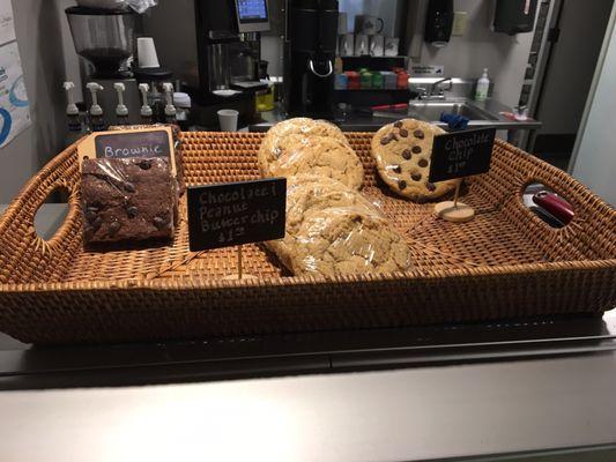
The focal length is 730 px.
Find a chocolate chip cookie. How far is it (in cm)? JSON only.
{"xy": [317, 159], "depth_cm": 73.9}
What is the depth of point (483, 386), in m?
0.53
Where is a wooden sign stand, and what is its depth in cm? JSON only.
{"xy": [454, 209], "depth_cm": 73.5}
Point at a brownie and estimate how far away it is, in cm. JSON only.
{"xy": [127, 199], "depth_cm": 65.8}
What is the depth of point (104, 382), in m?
0.51
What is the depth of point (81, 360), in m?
0.52
